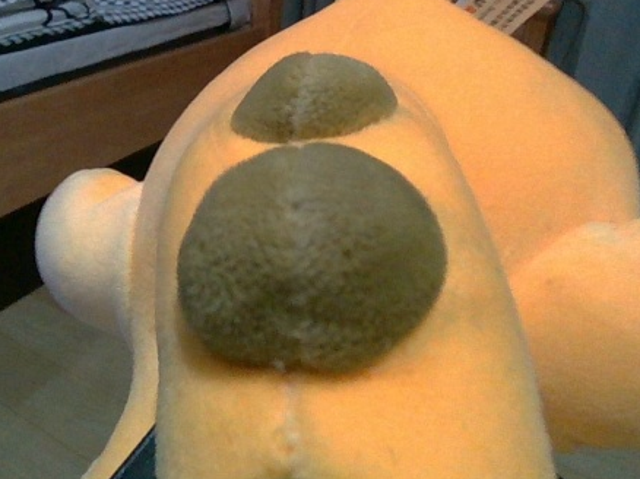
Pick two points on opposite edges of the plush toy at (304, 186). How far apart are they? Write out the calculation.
Real span: about 13.9 cm
Endpoints: (60, 186), (639, 186)
Span in the image = 639 - 60 = 579 px
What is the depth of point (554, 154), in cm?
10.8
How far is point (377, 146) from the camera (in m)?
0.07
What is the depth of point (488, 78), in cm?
11.7
